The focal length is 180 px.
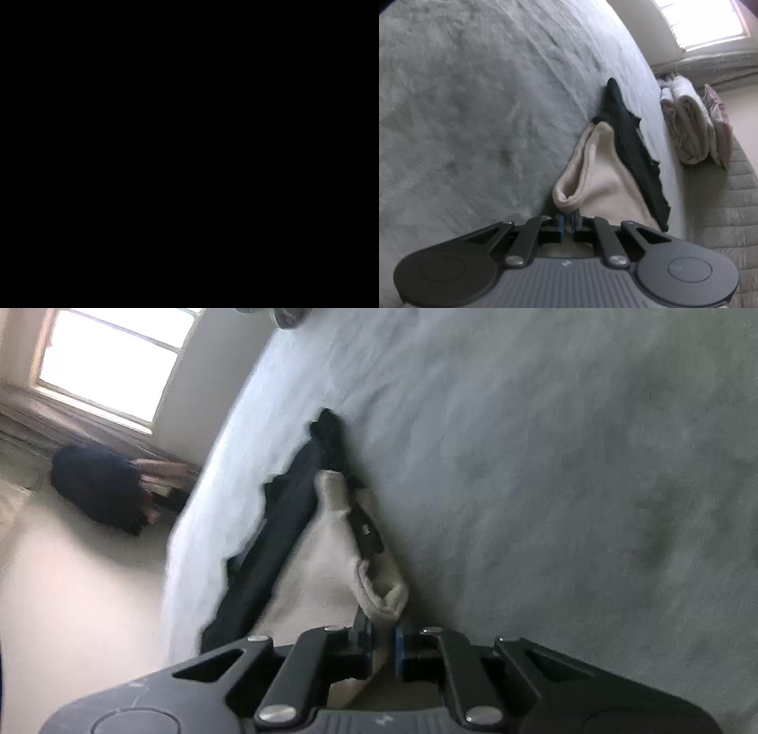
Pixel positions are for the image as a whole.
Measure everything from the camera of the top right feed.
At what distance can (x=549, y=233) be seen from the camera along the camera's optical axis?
9.7 cm

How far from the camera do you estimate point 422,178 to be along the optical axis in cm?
8.2

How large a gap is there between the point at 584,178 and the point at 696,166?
4.301 feet

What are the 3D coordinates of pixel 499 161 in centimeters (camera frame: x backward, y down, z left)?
(-12.7, -0.4, 5.0)

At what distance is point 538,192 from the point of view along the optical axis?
148mm

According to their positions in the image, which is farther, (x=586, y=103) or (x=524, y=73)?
(x=586, y=103)

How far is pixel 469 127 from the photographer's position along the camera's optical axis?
11.1 cm

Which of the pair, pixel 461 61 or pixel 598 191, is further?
pixel 598 191

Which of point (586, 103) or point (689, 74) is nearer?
point (586, 103)

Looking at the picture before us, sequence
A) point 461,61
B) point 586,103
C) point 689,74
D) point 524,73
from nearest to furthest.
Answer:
1. point 461,61
2. point 524,73
3. point 586,103
4. point 689,74

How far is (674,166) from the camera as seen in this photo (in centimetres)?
81.0

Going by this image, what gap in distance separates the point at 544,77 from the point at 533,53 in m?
0.035

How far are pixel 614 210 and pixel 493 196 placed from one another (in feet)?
0.526

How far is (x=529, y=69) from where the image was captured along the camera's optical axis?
0.545 feet

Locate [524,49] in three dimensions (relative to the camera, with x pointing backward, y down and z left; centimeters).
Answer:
(-16.5, -13.3, 4.7)

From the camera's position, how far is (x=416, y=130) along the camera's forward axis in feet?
0.265

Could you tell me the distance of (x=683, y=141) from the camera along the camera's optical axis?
0.984 meters

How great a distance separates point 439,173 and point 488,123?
53mm

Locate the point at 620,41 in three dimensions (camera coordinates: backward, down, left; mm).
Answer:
(-597, -541, -235)

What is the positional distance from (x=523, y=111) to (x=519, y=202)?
0.080 metres

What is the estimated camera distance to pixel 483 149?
11.8 centimetres

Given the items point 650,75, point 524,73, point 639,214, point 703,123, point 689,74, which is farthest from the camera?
point 689,74

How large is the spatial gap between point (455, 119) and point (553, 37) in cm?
20.5
